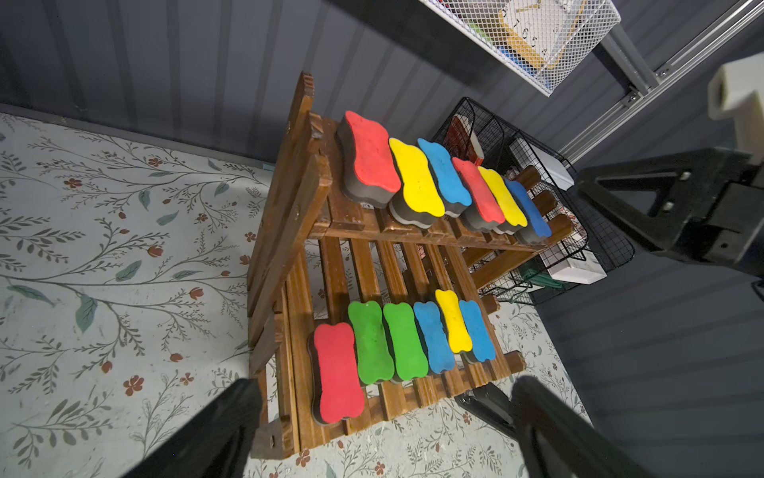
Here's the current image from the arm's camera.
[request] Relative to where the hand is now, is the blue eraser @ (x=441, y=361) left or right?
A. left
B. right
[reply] B. right
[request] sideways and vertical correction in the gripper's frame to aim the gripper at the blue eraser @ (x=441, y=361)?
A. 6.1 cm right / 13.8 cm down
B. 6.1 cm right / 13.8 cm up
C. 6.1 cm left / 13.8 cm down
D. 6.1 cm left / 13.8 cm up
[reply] A. 6.1 cm right / 13.8 cm down
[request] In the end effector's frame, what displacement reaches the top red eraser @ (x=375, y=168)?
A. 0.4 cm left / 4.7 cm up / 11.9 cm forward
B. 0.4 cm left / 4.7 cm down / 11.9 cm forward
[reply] A. 0.4 cm left / 4.7 cm up / 11.9 cm forward
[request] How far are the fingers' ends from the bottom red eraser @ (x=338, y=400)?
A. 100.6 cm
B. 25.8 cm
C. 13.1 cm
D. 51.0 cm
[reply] C. 13.1 cm
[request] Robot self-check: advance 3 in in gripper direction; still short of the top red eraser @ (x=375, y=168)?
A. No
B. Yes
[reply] B. Yes
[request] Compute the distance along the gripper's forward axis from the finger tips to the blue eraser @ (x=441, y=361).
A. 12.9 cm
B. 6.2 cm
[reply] A. 12.9 cm
